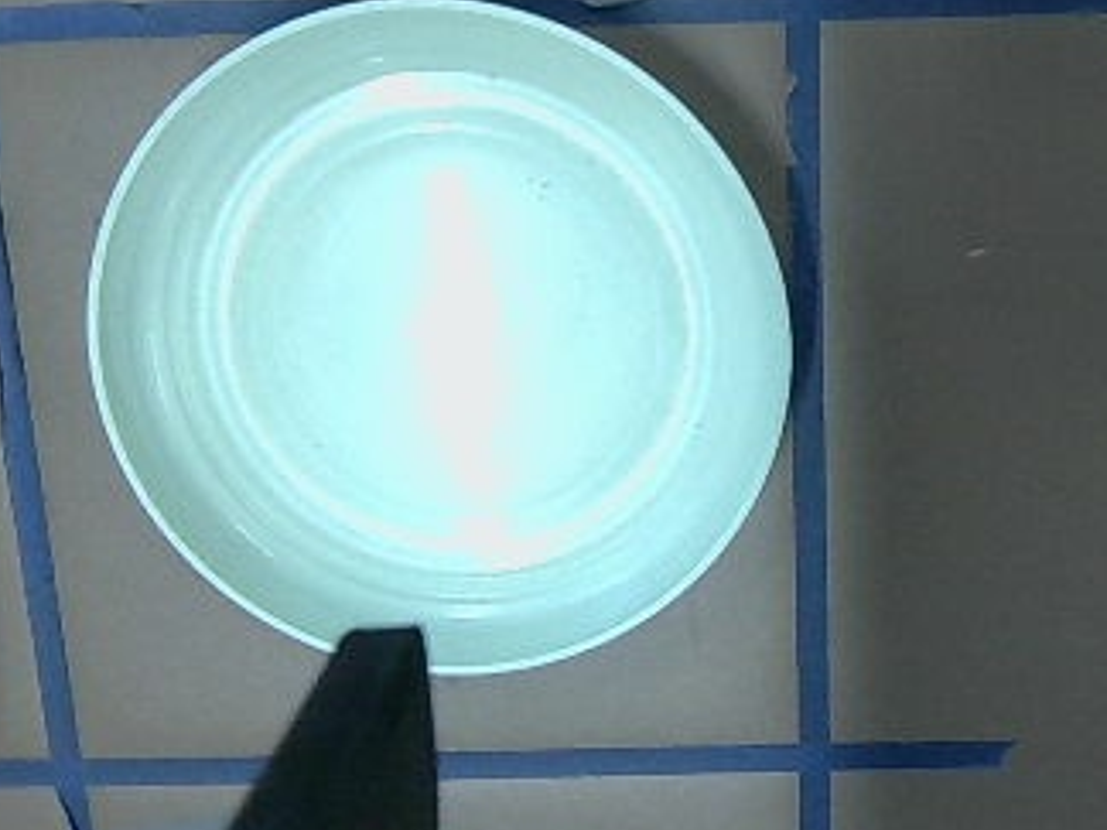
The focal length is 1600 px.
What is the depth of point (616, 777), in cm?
50.7
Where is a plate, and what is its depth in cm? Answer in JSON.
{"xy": [442, 298], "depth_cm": 46.3}
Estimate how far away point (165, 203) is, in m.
0.444
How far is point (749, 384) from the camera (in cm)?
45.8
